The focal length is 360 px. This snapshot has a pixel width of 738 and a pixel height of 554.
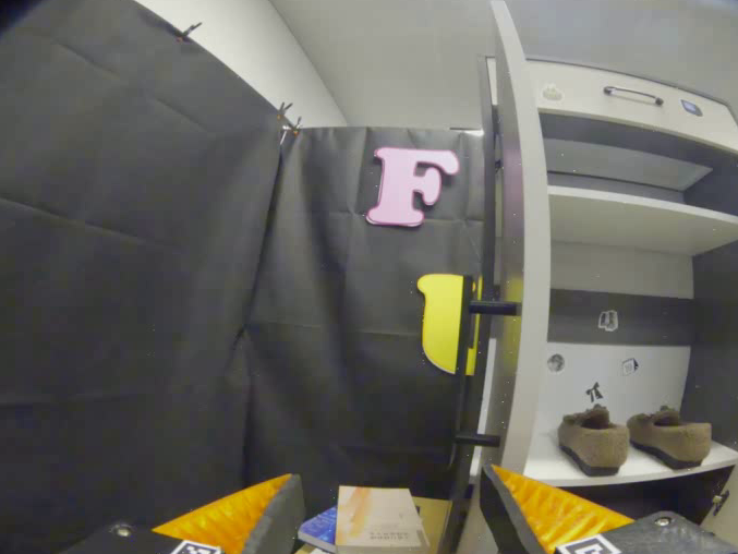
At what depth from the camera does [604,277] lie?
0.633 meters

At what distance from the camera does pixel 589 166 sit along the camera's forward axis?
63.8 centimetres

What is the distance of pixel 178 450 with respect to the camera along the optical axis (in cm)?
71.9

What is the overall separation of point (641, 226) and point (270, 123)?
122.2cm

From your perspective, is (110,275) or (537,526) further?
(110,275)

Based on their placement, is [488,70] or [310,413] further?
[310,413]

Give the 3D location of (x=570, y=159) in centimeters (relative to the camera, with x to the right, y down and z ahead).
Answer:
(43.7, -30.2, 63.7)

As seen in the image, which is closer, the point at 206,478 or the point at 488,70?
the point at 488,70

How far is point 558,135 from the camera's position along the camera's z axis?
53.6 cm

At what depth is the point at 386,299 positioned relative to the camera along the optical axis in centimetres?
108.7

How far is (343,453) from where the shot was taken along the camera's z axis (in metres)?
0.973

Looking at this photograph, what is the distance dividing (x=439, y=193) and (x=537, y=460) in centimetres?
96.7

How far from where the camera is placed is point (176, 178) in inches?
31.00

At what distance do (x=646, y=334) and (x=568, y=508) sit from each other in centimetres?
75.3

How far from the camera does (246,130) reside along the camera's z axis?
1.043 m

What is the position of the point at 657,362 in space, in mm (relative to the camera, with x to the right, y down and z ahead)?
(659, 207, 571)

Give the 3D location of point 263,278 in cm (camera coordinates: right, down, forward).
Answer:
(-34.1, 0.3, 109.0)

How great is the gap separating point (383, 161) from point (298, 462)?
120.4 cm

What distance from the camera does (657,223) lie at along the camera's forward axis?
1.494 ft

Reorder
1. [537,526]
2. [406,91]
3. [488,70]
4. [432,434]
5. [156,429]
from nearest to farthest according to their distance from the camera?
[537,526], [488,70], [156,429], [432,434], [406,91]

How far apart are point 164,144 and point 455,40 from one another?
208.7 centimetres

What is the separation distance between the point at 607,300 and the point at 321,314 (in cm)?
80.7

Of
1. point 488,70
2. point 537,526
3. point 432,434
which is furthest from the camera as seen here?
point 432,434
